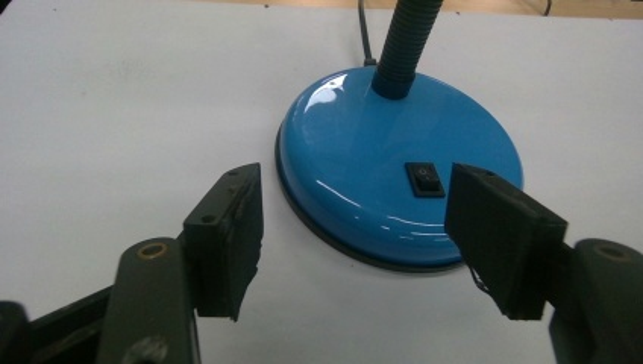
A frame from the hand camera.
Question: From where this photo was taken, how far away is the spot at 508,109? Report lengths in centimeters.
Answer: approximately 25.2 centimeters

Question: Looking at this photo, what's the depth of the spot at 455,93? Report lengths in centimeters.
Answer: approximately 21.4 centimeters

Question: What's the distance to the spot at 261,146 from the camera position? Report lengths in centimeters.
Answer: approximately 19.8 centimeters

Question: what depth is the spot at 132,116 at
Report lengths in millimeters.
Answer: approximately 201 millimeters

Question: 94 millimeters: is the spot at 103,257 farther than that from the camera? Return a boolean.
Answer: true

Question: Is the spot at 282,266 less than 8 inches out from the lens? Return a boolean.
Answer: true

